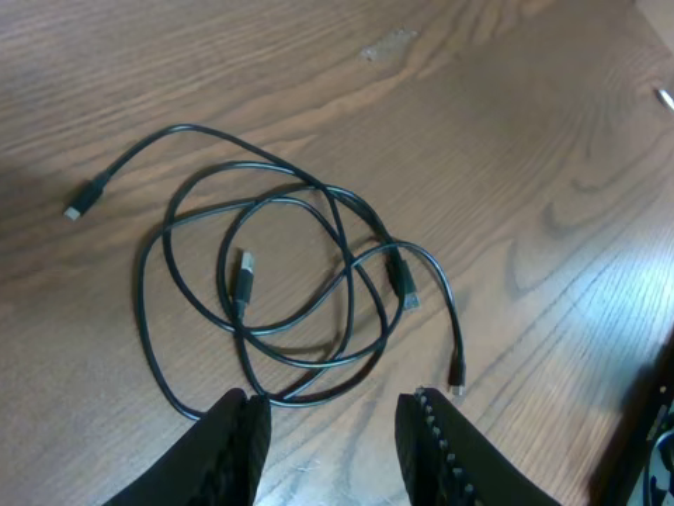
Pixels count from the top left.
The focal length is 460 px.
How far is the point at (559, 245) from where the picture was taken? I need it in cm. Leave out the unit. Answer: 46.2
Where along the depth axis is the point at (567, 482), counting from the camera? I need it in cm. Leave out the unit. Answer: 37.8
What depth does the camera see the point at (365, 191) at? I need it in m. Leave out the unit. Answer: 0.381
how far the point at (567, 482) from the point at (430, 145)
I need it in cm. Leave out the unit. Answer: 31.5
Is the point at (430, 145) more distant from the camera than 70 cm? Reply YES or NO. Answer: NO
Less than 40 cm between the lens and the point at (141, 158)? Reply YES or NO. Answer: YES
